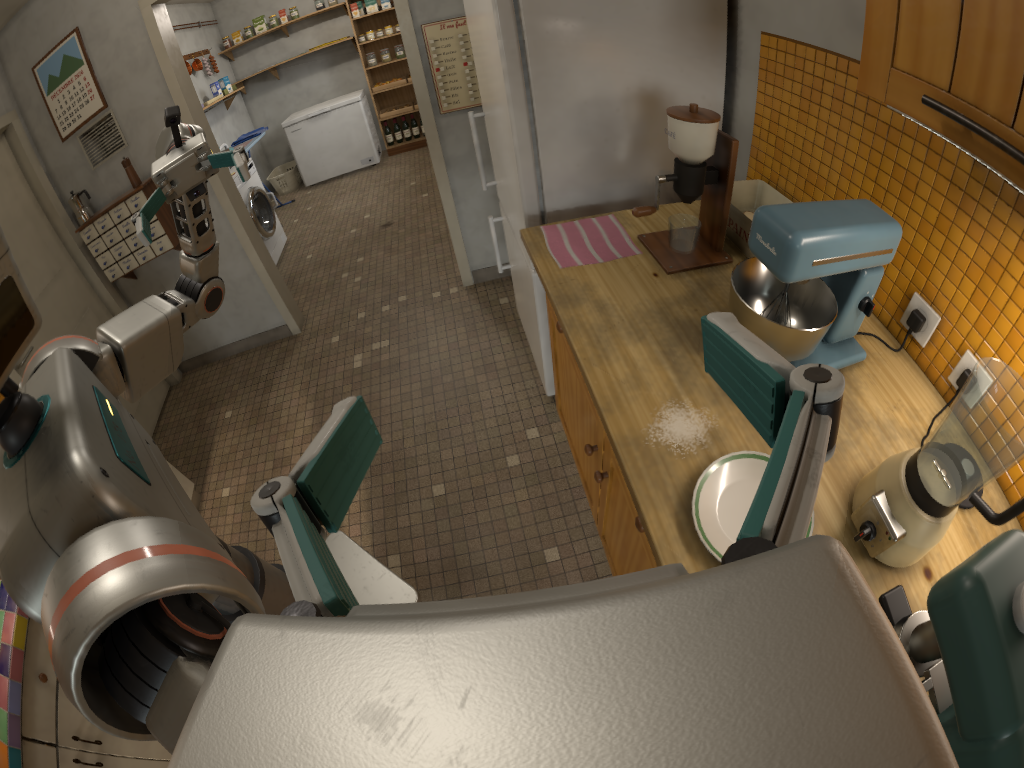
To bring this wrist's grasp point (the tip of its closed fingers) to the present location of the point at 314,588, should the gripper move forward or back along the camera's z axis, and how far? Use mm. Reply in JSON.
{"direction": "back", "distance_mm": 88}

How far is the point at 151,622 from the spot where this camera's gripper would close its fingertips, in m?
0.304

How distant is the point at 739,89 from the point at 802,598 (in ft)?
4.651

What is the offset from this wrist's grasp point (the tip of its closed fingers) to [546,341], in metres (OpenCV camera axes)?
(0.118, -0.156, 1.424)

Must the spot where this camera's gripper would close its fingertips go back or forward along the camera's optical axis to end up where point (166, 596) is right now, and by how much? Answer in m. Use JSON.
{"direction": "forward", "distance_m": 0.030}

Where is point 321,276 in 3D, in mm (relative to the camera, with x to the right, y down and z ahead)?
(-1357, -766, 2856)

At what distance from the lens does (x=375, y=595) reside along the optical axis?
88.3 centimetres

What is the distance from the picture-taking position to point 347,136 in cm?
389.4

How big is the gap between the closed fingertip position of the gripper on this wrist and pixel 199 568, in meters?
0.271

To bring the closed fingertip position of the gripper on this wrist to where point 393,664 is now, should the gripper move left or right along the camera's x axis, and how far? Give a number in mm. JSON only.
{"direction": "left", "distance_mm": 23}

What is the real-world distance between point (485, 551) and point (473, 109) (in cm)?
189.2

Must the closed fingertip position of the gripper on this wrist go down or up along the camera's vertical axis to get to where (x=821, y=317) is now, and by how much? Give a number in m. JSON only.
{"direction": "up", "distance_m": 0.119}

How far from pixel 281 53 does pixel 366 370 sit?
4.211 metres

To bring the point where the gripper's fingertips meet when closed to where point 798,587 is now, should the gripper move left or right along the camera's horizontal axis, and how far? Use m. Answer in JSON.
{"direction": "right", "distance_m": 0.026}

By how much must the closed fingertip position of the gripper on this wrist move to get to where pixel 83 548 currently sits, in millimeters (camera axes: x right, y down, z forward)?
(-309, 116, 14)

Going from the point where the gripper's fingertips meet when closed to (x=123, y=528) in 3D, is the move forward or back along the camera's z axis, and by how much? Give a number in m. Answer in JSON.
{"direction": "forward", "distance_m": 0.045}

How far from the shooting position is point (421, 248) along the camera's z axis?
2.865 m

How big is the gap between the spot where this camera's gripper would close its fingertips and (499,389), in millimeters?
1788

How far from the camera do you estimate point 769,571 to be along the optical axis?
43 millimetres

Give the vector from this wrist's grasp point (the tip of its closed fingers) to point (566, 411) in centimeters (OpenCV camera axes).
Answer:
(18.3, 9.6, 134.9)
